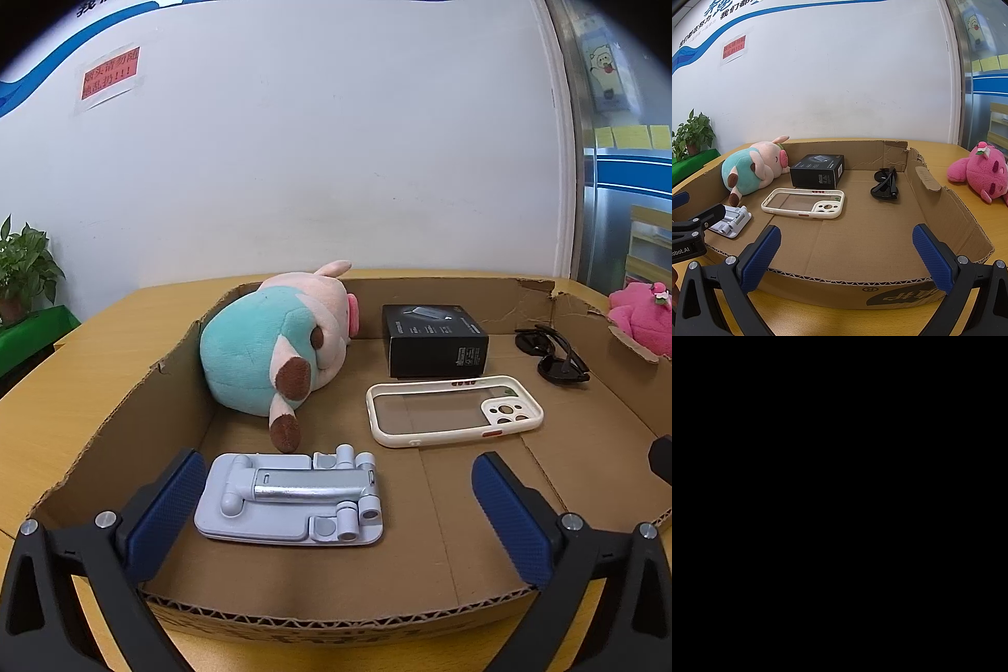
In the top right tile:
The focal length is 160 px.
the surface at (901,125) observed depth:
0.798 meters
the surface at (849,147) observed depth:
0.404 meters
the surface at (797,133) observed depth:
0.892 meters
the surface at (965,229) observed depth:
0.117 meters
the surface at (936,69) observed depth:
0.636 meters
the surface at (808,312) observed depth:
0.108 meters
